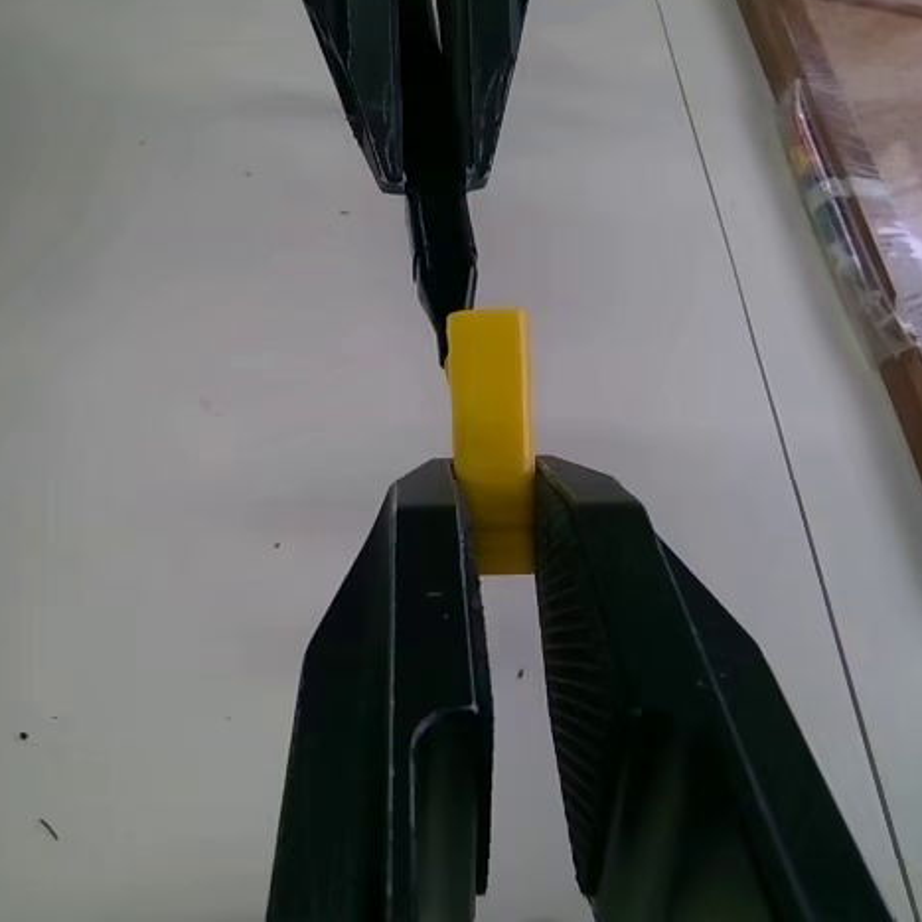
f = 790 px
The object referred to as the tiny bright yellow plastic cap is roughly 3.2 centimeters long.
Relative to the camera, the tiny bright yellow plastic cap sits at a depth of 9.6 centimeters.
